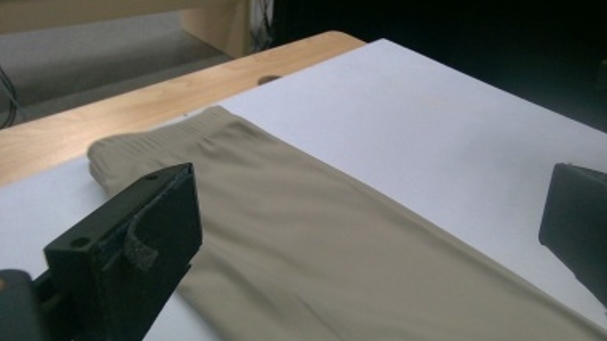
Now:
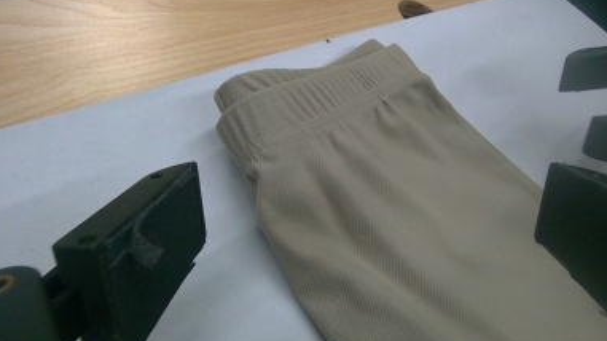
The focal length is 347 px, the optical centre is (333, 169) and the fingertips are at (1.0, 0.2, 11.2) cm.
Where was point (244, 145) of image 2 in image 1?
[100, 174]
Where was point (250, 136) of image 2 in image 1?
[102, 168]
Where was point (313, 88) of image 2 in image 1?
[145, 139]
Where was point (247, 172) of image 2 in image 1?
[103, 188]
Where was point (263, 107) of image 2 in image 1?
[109, 153]
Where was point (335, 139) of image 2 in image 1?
[162, 163]
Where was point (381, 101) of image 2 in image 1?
[203, 139]
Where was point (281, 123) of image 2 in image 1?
[120, 159]
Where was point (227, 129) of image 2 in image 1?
[94, 171]
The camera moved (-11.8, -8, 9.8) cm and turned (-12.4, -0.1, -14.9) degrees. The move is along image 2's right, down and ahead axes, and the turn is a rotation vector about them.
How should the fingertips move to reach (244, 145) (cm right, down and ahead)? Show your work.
Same point in image 1: (100, 174)
Lens distortion: small
Without the rotation = (100, 174) rotated by (12.4, 0.1, 14.9) degrees = (108, 36)
Parallax in x = 108 − 244 = -136 px
Pixels from centre = 108 − 333 = -225 px
Depth = (focal length × move right − pixels from centre × move ahead) ÷ parallax = (347 × (-11.8) − (-225) × 9.8) ÷ (-136) = (-4094.6 − (-2205)) ÷ (-136) = -1889.6 ÷ (-136) = 13.9 cm
Right of the camera = (x − centre x) × depth ÷ focal length = (244 − 333) × 13.9 ÷ 347 = -3.6 cm
Down from the camera = (y − centre y) × depth ÷ focal length = (145 − 169) × 13.9 ÷ 347 = -1.0 cm
From the fingertips = (right, down, depth) − fingertips = (-3.6, -1.0, 13.9) − (1.0, 0.2, 11.2) = (-4.6, -1.2, 2.7) cm
Between the fingers? no
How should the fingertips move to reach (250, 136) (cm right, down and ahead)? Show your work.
Same point in image 1: (102, 168)
Lens distortion: small
Without the rotation = (102, 168) rotated by (12.4, 0.1, 14.9) degrees = (111, 30)
Parallax in x = 111 − 250 = -139 px
Pixels from centre = 111 − 333 = -222 px
Depth = (focal length × move right − pixels from centre × move ahead) ÷ parallax = (347 × (-11.8) − (-222) × 9.8) ÷ (-139) = (-4094.6 − (-2175.6)) ÷ (-139) = -1919 ÷ (-139) = 13.8 cm
Right of the camera = (x − centre x) × depth ÷ focal length = (250 − 333) × 13.8 ÷ 347 = -3.3 cm
Down from the camera = (y − centre y) × depth ÷ focal length = (136 − 169) × 13.8 ÷ 347 = -1.3 cm
From the fingertips = (right, down, depth) − fingertips = (-3.3, -1.3, 13.8) − (1.0, 0.2, 11.2) = (-4.3, -1.5, 2.6) cm
Between the fingers? no
